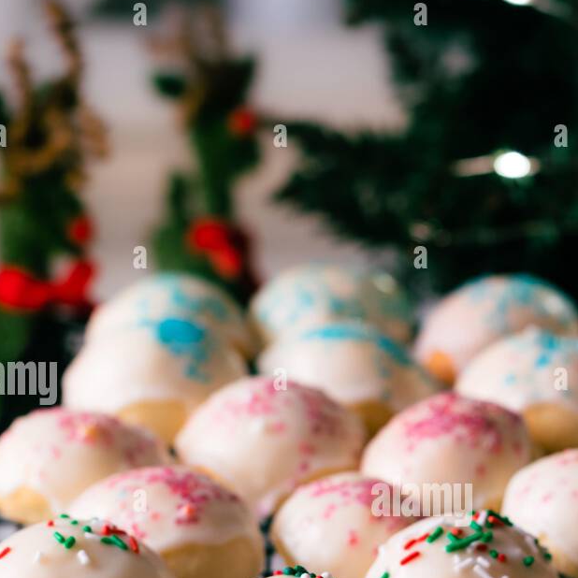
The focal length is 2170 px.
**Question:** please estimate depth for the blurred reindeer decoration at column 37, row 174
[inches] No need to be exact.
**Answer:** About 26 inches.

